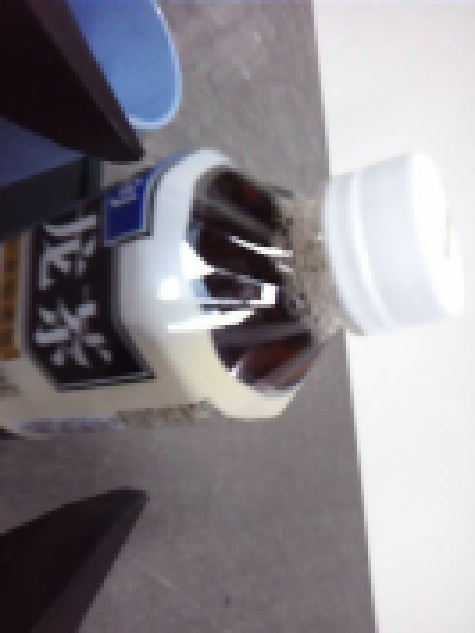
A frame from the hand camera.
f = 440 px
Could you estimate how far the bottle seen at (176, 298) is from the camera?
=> 0.084 m
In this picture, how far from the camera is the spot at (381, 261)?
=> 0.083 m
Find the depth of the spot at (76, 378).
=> 0.103 m
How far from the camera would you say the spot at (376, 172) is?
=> 0.086 m
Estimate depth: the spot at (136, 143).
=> 0.115 m
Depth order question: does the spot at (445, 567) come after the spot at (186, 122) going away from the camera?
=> yes
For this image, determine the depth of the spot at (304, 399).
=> 0.488 m
